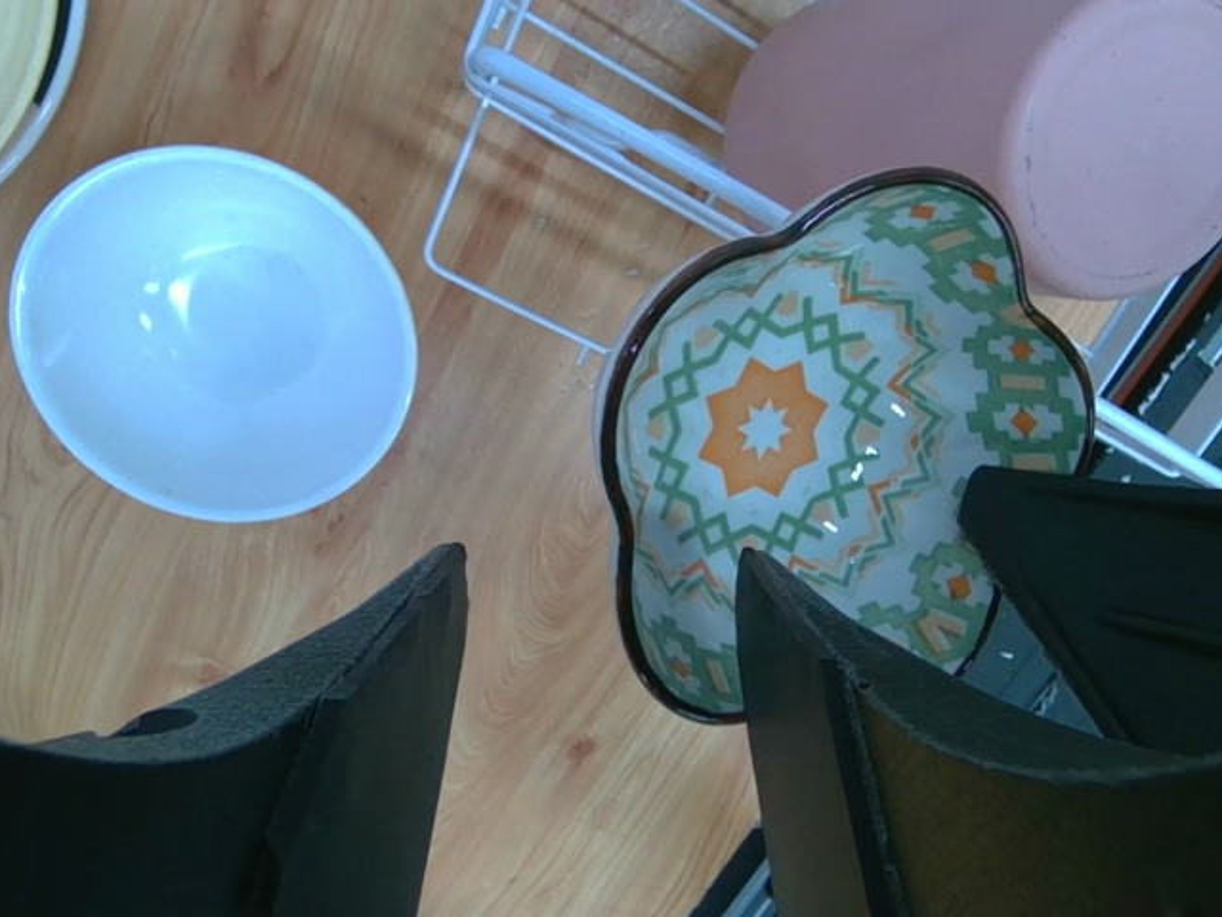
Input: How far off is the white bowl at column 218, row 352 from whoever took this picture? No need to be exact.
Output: 12 inches
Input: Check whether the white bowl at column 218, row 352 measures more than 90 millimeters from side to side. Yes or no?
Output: yes
